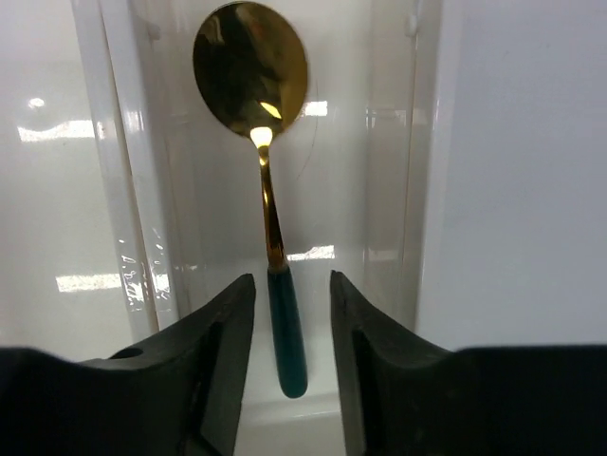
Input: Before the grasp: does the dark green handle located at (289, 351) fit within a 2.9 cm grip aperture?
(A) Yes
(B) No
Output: A
